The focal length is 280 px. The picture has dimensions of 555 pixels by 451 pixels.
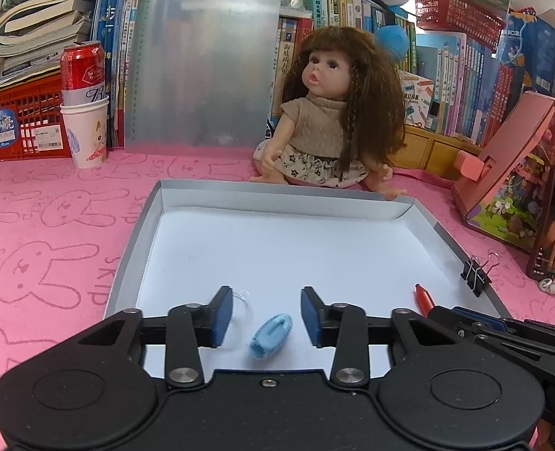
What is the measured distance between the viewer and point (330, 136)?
366 millimetres

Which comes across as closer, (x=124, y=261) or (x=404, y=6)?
(x=124, y=261)

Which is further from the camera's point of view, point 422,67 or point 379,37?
point 422,67

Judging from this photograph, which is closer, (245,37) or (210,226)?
(210,226)

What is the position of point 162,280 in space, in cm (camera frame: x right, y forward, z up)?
(-8.8, 20.3, -4.3)

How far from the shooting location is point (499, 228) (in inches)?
13.73

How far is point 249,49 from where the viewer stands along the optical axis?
37.3 centimetres

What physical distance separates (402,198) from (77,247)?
1.198 ft

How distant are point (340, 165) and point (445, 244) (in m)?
0.179

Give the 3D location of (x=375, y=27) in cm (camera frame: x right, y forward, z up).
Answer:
(18.7, 41.4, 37.1)

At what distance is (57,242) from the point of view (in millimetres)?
213

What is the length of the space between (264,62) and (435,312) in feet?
1.304

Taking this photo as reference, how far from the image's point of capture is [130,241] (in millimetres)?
186

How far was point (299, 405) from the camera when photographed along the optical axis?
51mm

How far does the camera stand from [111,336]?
7.8 cm

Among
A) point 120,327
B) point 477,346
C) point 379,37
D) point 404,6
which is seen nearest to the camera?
point 477,346

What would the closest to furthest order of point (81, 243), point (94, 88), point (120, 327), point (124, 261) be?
point (120, 327) → point (124, 261) → point (81, 243) → point (94, 88)

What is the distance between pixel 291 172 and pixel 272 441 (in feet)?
1.203

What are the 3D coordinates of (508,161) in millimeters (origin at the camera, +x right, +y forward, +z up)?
(339, 303, 92)

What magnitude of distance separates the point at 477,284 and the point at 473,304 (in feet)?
0.067

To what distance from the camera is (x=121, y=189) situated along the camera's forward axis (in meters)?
0.309

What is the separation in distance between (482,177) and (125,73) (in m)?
0.580

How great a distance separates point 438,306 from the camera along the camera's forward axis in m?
0.178
